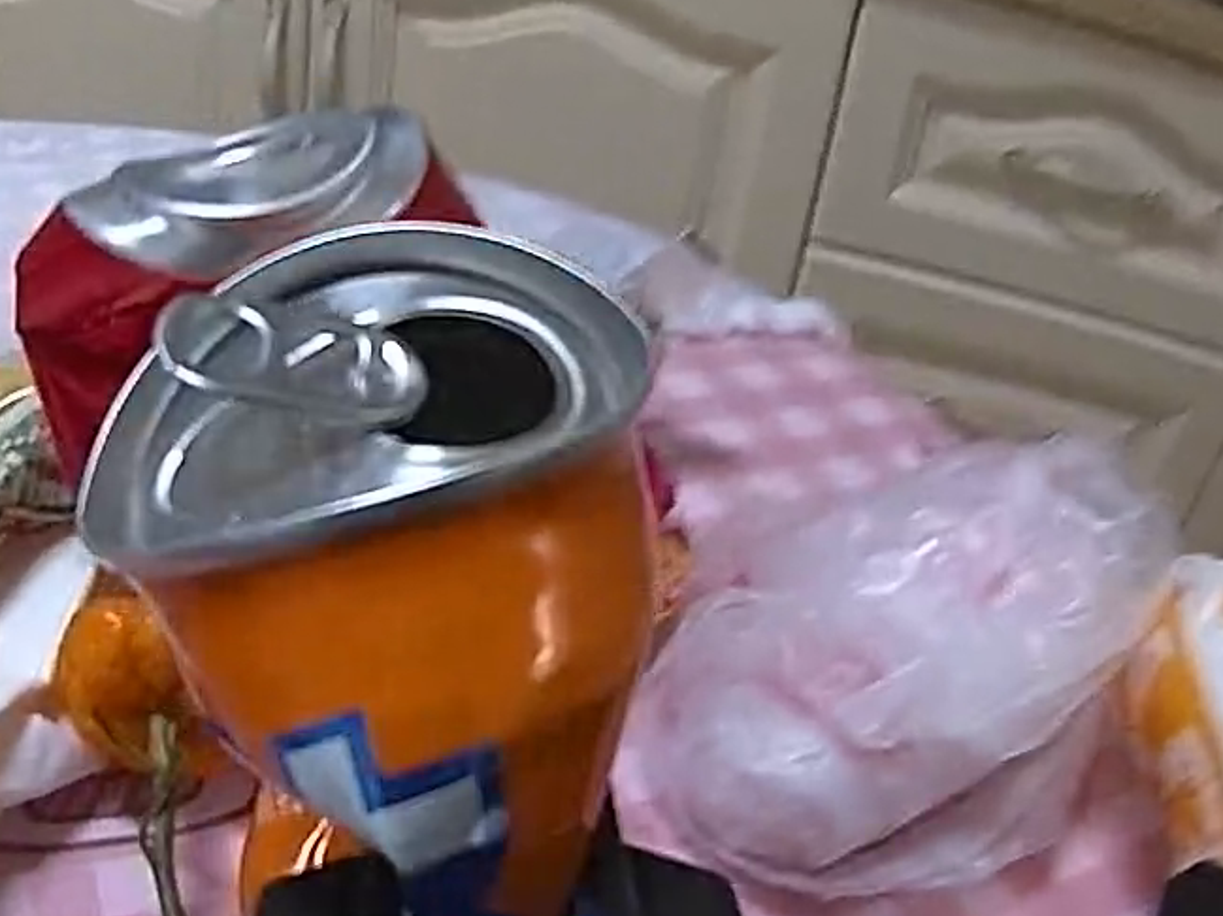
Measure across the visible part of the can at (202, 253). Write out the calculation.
Real size ≈ 8.2 cm
Endpoints: (29, 367), (412, 116)
Size in pixels = √((412 - 29)² + (367 - 116)²) = 458 px
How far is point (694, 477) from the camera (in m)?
0.29
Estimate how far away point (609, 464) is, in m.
0.09
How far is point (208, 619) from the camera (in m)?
0.08
